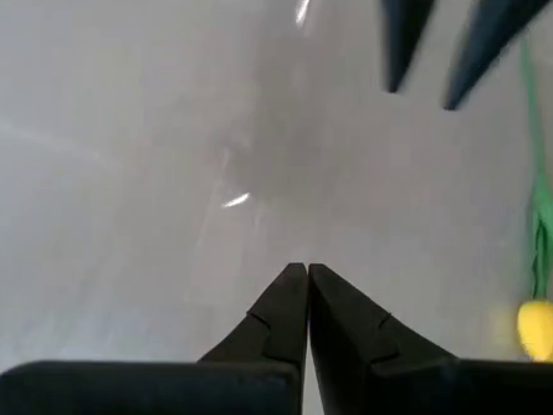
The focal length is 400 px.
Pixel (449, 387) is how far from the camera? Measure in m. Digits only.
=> 0.040
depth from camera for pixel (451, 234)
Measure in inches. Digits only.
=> 12.9
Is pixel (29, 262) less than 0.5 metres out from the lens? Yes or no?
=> yes
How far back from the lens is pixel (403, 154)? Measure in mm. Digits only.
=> 339
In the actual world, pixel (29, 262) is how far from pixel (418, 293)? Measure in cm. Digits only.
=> 27.6
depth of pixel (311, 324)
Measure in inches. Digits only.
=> 3.6
